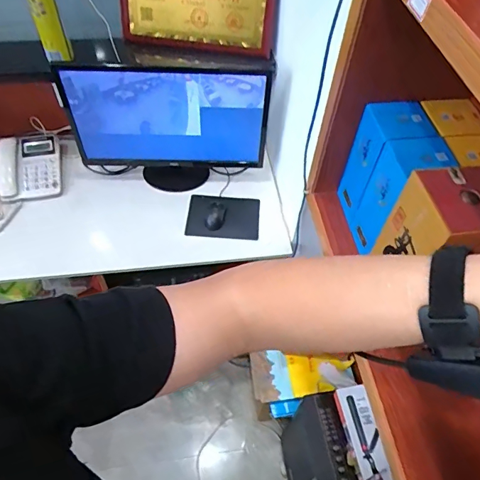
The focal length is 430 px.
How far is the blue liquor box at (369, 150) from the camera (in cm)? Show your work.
Edge pixels: (337, 195), (423, 110)
Real span ≈ 23.7 cm
Apparent span = sqrt((423 - 337)^2 + (195 - 110)^2) = 121 px
Distance = focal length * real span / apparent span = 430 * 23.7 / 121 = 84.2 cm
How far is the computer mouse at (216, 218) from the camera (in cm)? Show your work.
Edge pixels: (221, 203), (210, 231)
Real span ≈ 8.8 cm
Apparent span = sqrt((221 - 210)^2 + (231 - 203)^2) = 30 px
Distance = focal length * real span / apparent span = 430 * 8.8 / 30 = 126.1 cm
